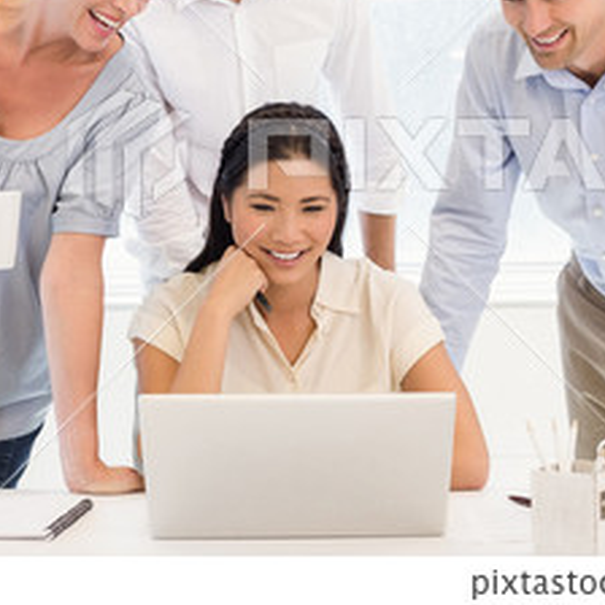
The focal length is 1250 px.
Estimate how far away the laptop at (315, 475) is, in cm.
100.3
